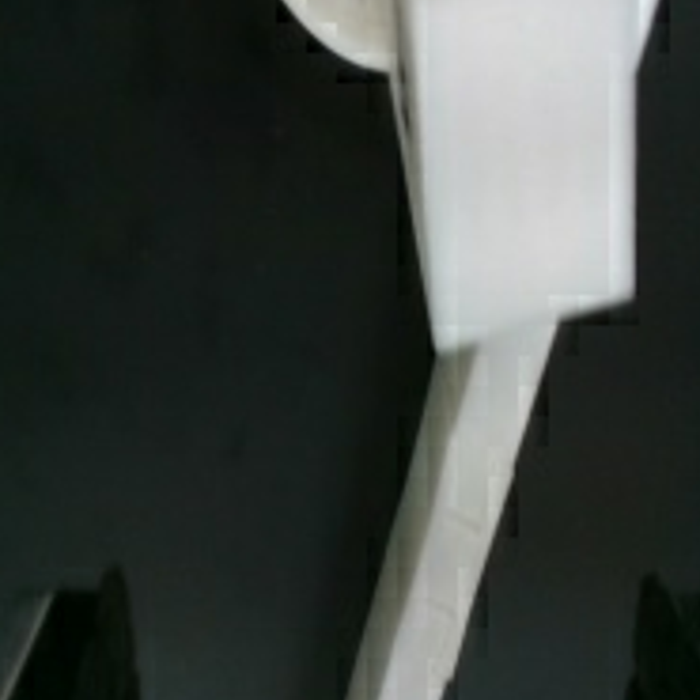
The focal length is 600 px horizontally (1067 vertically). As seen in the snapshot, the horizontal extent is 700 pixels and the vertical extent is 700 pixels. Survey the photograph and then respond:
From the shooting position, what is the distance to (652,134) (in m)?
0.192

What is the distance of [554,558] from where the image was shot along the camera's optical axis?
0.233m

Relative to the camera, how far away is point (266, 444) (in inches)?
8.66

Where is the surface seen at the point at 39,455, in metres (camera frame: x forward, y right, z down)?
(0.219, -0.114, 0.022)

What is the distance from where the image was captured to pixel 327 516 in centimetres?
22.8

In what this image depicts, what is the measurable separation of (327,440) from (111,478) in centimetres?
8.1

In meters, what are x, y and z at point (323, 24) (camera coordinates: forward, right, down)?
(0.152, -0.007, -0.047)

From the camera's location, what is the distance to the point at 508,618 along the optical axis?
0.789 ft

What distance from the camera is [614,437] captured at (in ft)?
0.722

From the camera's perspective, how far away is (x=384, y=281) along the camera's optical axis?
8.04 inches

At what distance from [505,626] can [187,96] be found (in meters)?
0.165

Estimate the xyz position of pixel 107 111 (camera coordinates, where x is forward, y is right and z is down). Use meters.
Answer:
(0.187, -0.077, -0.042)

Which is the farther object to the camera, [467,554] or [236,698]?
[236,698]

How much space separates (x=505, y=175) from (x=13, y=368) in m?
0.183

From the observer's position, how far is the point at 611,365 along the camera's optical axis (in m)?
0.213

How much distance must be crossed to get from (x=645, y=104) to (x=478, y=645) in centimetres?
13.0

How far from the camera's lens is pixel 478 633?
0.794 feet

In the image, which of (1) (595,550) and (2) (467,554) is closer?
(2) (467,554)

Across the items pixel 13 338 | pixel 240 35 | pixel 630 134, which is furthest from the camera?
pixel 13 338

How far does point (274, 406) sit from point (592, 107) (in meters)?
0.140

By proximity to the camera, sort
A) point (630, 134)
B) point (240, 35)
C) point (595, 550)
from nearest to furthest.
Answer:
1. point (630, 134)
2. point (240, 35)
3. point (595, 550)

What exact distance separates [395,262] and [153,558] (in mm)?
114
